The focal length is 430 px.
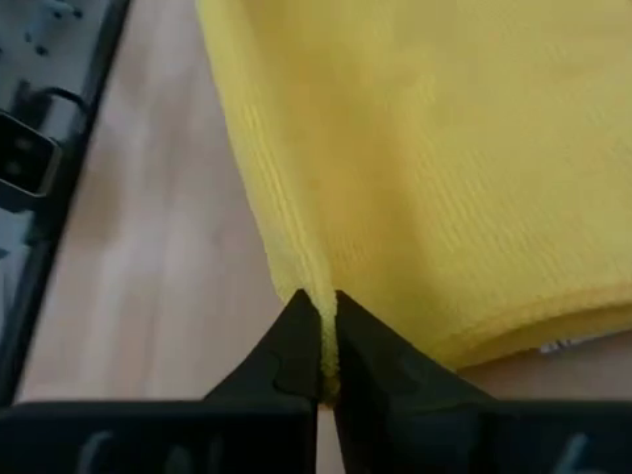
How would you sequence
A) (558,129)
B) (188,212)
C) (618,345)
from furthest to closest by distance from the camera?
(188,212) → (558,129) → (618,345)

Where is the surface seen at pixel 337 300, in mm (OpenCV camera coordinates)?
(5, 14, 94)

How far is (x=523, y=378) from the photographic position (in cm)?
10.8

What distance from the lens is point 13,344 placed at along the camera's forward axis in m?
0.220

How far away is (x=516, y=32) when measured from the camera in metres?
0.141

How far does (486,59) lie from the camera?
0.464 ft

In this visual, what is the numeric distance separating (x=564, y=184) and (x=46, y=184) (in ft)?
0.873

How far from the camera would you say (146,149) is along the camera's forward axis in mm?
238

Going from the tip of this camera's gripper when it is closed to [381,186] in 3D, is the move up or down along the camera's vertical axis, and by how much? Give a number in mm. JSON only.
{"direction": "up", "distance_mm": 34}

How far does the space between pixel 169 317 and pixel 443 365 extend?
0.138 m

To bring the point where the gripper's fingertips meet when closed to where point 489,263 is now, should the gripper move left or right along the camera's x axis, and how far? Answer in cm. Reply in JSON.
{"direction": "right", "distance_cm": 4.1}

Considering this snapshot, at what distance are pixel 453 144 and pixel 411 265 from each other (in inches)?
1.62

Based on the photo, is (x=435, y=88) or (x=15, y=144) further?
(x=15, y=144)

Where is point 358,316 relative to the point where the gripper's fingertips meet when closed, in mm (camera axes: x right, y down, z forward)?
(5, -2, -25)

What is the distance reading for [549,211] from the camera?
11.4 cm

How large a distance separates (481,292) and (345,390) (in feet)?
0.165

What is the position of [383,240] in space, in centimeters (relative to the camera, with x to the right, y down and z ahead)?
(2.0, 0.1, 12.6)

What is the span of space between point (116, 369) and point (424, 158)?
0.152 metres

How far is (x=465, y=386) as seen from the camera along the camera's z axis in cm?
6.1

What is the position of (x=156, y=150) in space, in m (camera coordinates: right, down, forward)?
(-0.090, -0.048, 0.234)

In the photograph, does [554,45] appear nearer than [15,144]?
Yes

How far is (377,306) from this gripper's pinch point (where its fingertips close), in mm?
16

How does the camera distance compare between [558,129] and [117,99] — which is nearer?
[558,129]

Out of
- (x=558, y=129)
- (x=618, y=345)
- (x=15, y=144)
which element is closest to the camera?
(x=618, y=345)

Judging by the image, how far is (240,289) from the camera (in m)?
0.164

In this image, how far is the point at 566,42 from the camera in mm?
132
